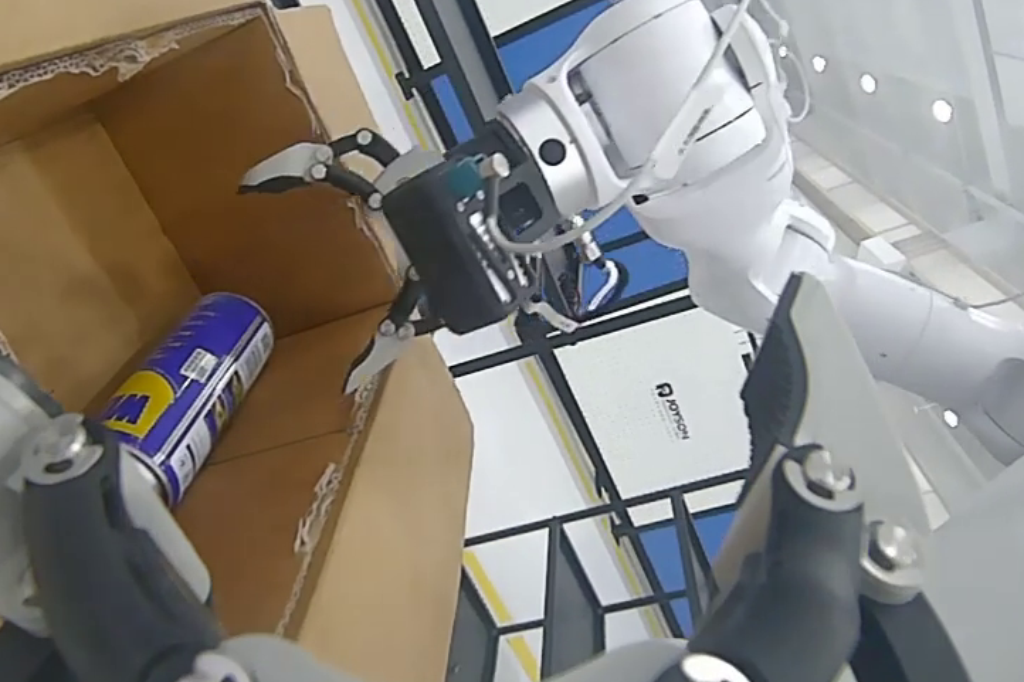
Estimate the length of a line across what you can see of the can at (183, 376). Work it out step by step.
Actual span ≈ 6.0 cm
Endpoints: (153, 350), (230, 417)
Span in the image = √((230 - 153)² + (417 - 350)²) = 102 px
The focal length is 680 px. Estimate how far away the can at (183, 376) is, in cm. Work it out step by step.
Depth = focal length · actual span / span in the image = 680 · 6.0 / 102 = 40.0 cm
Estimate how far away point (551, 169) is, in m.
0.346
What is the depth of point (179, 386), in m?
0.382
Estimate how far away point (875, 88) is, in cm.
549.4
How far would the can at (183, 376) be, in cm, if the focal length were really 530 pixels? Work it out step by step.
Depth = focal length · actual span / span in the image = 530 · 6.0 / 102 = 31.2 cm
